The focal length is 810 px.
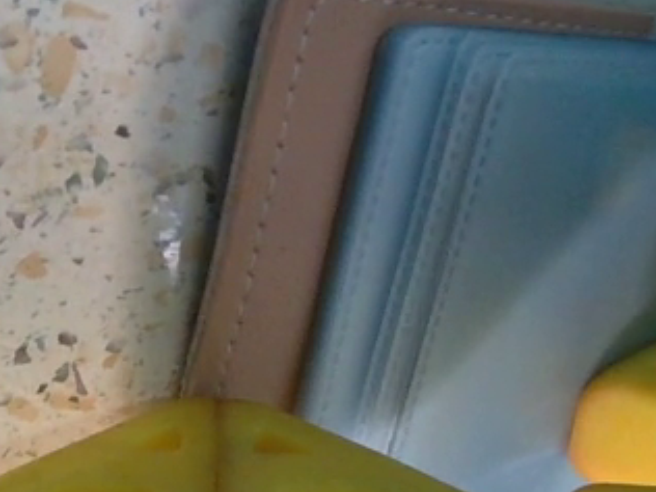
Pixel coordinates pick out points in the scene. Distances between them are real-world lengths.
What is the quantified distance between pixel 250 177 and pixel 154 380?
26 mm

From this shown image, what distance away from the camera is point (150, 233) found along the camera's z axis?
0.271 feet

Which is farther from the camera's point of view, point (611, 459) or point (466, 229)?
point (611, 459)

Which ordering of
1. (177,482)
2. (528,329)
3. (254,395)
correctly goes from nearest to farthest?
(177,482) < (254,395) < (528,329)

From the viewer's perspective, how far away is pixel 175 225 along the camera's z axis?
8.4cm

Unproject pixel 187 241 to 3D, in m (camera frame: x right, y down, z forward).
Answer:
(-0.015, 0.000, 0.086)

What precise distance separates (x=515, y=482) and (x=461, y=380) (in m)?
0.03

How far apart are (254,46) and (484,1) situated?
30 millimetres

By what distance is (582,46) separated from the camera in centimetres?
10.3

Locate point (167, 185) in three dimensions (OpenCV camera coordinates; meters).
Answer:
(-0.016, -0.006, 0.081)

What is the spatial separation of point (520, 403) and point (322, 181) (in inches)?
2.07

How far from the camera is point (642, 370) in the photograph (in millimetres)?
125

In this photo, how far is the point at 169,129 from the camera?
79 mm

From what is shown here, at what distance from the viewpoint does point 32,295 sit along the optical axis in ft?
0.25

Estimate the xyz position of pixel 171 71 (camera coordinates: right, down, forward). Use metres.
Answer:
(-0.015, -0.017, 0.076)

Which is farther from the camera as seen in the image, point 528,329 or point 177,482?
point 528,329

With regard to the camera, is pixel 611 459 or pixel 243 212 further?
pixel 611 459

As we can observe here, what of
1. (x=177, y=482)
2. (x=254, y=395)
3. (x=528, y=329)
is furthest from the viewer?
(x=528, y=329)

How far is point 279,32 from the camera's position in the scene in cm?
7.8

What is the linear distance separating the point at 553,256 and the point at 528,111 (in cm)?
2.3

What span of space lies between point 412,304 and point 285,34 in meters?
0.04

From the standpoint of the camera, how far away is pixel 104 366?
8.6cm

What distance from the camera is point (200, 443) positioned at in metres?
0.08
